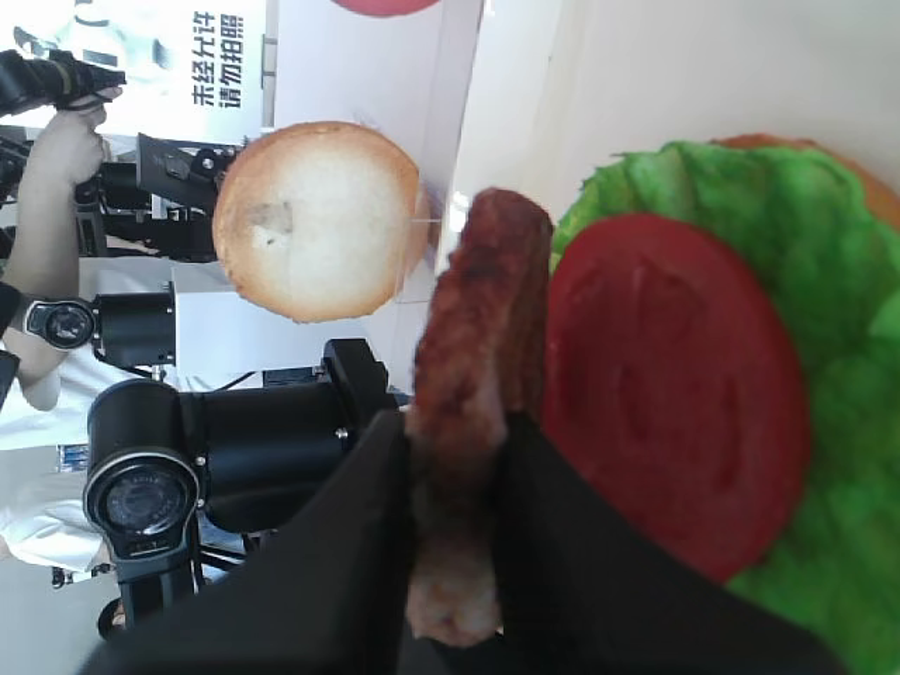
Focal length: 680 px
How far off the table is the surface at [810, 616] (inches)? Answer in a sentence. Its height is 0.7 inches.
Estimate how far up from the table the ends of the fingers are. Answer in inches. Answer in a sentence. The tips are 3.0 inches up.
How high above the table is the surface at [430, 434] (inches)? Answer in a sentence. Its height is 3.5 inches.
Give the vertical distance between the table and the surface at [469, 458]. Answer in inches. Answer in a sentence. Its height is 3.3 inches.
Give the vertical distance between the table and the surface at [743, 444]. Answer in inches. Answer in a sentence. It's 1.0 inches up.
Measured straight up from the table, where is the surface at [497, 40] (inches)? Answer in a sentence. Its height is 0.7 inches.
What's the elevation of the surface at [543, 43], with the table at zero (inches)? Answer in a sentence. Its height is 0.0 inches.
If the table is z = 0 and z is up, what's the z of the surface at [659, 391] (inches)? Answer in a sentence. It's 1.0 inches up.
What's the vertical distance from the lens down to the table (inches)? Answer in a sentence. It's 5.1 inches up.
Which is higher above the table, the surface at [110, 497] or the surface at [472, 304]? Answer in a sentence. The surface at [110, 497] is higher.
